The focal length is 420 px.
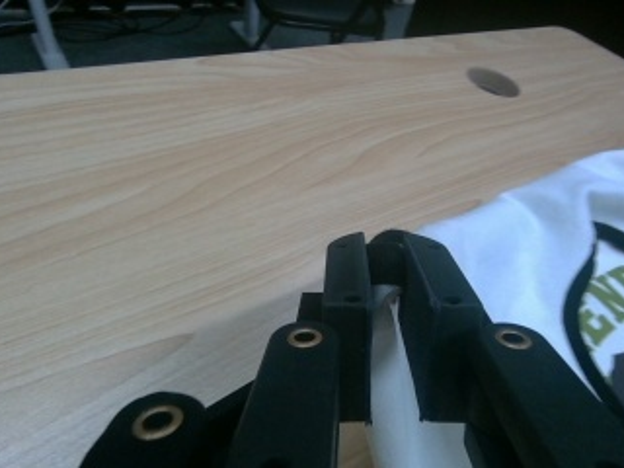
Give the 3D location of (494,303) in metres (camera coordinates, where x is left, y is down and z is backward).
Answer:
(-0.080, 0.030, -0.179)

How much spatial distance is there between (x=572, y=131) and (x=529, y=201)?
170mm

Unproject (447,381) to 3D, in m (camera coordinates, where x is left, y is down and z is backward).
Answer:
(-0.024, 0.026, -0.074)

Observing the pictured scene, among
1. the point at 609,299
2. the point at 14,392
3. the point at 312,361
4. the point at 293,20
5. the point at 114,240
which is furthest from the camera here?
the point at 293,20

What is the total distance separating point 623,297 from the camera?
20.7cm

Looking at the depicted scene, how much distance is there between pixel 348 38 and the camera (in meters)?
1.152

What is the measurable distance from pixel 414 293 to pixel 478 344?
2.1 cm

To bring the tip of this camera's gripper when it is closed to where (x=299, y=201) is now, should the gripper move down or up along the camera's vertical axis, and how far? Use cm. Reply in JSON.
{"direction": "up", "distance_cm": 2.3}

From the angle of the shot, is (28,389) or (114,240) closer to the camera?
(28,389)

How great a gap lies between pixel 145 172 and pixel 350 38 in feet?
3.549

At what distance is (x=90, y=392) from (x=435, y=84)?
1.025 ft

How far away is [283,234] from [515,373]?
15.0cm

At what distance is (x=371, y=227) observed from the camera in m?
0.214

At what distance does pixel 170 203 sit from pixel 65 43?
1.707 meters

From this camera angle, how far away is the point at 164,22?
179.7 centimetres

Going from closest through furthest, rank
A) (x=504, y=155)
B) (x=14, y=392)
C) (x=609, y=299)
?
(x=14, y=392) → (x=609, y=299) → (x=504, y=155)

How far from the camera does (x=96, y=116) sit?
0.772 ft

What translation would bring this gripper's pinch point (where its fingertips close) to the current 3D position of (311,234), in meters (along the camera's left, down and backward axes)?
(0.018, -0.006, -0.092)

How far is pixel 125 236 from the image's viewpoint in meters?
0.185

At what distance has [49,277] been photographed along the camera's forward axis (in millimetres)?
167

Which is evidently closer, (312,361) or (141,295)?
(312,361)

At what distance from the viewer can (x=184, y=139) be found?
0.235 m

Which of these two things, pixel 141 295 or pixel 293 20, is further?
pixel 293 20

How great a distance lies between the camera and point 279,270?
0.187 metres

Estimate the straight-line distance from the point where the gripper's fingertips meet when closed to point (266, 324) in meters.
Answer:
0.073

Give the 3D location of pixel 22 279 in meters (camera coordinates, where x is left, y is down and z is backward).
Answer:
(0.108, 0.017, -0.164)

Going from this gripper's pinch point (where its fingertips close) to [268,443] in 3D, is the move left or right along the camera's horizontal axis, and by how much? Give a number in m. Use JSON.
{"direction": "left", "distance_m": 0.023}
